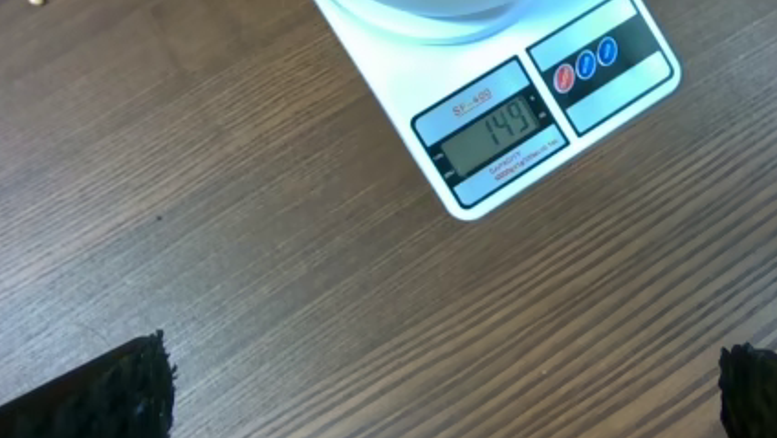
sideways offset the scale display at <506, 125> vs gripper
Give it in cm.
Answer:
right: 2.4
How far should the hand move laterally to line up with the white scale at <506, 87> (cm)?
Answer:
right: 2.4
Advance the TCP 12 centimetres along its approach direction: would it remain short of the white scale at <506, 87>?
Answer:
yep
